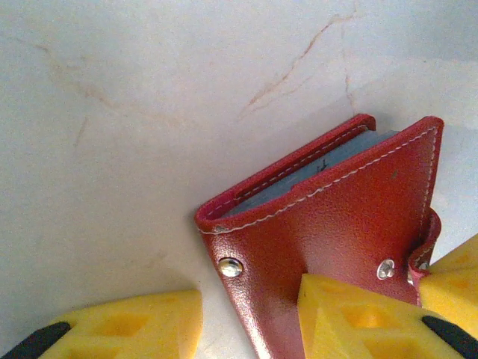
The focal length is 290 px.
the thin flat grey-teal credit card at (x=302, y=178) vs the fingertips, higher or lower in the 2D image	Higher.
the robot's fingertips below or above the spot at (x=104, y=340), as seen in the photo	Above.
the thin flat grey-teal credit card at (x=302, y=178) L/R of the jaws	Right.
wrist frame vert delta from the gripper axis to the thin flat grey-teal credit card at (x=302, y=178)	1.5 inches up.
